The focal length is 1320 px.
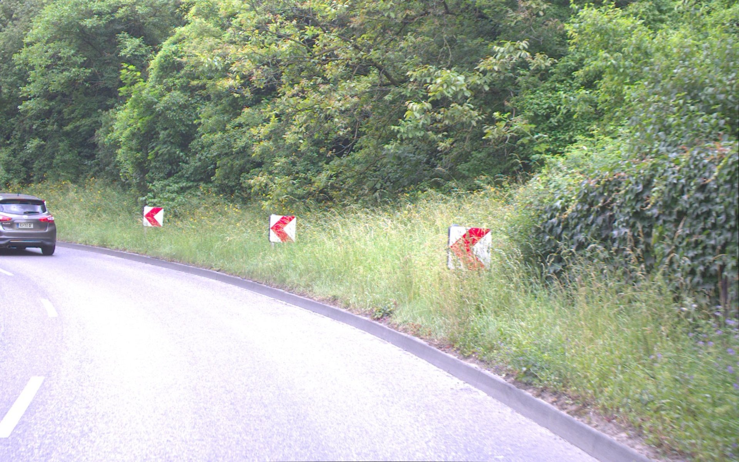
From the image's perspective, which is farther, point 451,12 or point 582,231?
point 451,12

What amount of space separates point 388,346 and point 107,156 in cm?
3576

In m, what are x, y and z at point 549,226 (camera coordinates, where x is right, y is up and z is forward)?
(1.88, -0.01, 13.53)

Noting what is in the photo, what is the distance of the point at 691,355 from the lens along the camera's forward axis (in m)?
8.05

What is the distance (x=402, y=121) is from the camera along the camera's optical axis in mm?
29461

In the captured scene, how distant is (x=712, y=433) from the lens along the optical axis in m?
7.10

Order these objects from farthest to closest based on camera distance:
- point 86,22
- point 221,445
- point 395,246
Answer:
point 86,22 > point 395,246 > point 221,445

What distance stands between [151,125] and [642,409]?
3227 cm

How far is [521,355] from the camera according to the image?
10.6 meters

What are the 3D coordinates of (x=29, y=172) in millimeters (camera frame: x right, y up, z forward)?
(-13120, 2080, 51250)

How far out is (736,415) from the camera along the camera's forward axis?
275 inches

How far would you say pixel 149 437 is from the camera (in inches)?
346

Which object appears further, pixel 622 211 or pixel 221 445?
pixel 622 211

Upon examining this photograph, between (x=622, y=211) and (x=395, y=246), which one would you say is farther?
(x=395, y=246)

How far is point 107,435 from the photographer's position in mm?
8803

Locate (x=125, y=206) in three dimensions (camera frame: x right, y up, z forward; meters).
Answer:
(-7.70, 0.61, 42.06)

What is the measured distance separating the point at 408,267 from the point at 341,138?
13.1 m

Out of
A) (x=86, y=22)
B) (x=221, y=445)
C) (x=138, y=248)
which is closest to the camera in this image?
(x=221, y=445)

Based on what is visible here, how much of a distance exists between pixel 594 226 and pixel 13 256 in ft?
72.1

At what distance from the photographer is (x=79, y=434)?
8.82 m

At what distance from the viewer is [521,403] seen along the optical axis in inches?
391

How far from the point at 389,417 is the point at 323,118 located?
21.0 meters

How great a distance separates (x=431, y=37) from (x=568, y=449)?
17.4 m
